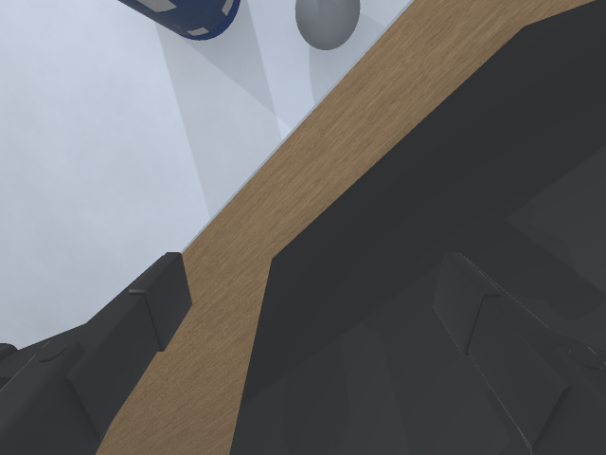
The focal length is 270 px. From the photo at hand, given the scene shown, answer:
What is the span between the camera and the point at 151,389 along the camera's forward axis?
59.77 inches

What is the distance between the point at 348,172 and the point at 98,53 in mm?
883

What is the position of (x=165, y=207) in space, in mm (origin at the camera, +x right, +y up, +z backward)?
(-125, 18, -245)

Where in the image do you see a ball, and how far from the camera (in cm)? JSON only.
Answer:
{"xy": [327, 22], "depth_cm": 15.8}

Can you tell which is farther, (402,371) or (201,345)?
(201,345)

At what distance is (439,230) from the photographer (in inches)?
19.46

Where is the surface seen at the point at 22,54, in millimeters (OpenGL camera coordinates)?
(-205, 126, -198)

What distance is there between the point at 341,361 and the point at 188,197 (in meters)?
0.37

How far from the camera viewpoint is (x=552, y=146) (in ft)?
1.41

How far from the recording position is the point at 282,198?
1060 millimetres

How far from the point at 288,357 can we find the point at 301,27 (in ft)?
1.90

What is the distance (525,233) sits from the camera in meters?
0.36

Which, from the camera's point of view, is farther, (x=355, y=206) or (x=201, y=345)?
(x=201, y=345)

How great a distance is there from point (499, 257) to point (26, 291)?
0.56m

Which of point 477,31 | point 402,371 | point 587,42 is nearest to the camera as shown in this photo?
point 402,371

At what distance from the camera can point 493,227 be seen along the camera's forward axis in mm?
410

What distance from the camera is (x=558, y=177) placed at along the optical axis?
38.4 centimetres

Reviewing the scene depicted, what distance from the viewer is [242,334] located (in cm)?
134.7
